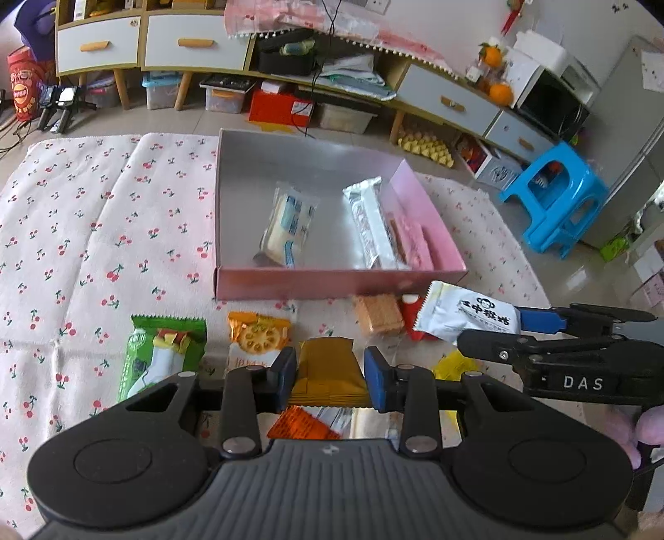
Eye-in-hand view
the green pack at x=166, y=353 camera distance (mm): 166
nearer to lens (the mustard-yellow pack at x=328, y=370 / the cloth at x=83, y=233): mustard-yellow pack
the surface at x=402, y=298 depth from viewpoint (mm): 297
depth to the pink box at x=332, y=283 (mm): 257
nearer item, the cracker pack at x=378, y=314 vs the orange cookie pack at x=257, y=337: orange cookie pack
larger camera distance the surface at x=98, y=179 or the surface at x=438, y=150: surface at x=438, y=150
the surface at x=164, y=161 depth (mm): 312
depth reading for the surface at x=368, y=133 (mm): 1175
